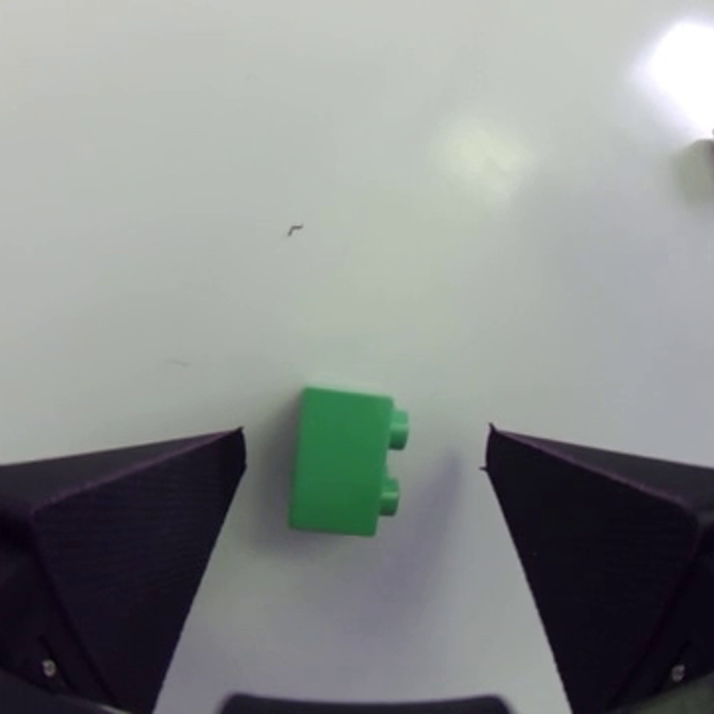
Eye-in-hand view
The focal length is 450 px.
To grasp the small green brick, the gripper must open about 2.0 cm.
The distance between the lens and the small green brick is 9.1 cm.
